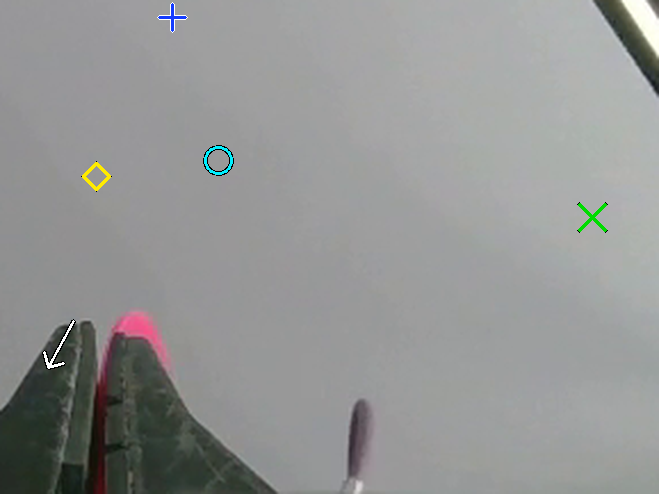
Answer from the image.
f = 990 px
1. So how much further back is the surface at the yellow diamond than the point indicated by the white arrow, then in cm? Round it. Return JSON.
{"estimate_cm": 66}
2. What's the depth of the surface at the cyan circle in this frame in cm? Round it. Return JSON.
{"estimate_cm": 80}
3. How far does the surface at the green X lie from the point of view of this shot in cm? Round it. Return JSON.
{"estimate_cm": 88}
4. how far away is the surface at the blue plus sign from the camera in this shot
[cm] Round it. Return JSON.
{"estimate_cm": 77}
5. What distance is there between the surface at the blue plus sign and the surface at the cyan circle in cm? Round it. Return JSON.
{"estimate_cm": 12}
